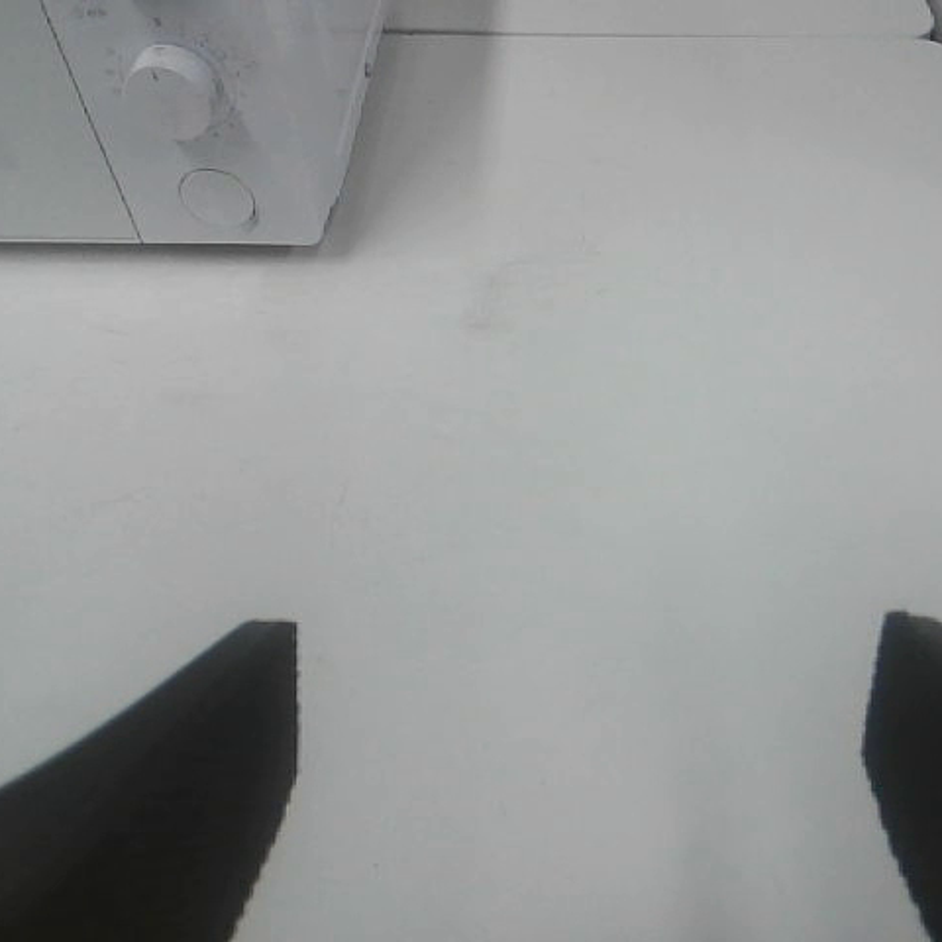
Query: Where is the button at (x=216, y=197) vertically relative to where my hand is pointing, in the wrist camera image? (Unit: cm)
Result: I'd say 0.7 cm up.
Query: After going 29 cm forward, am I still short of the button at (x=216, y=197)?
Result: yes
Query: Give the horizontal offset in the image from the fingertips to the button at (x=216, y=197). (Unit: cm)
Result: 17.3 cm to the left to line up with the button at (x=216, y=197).
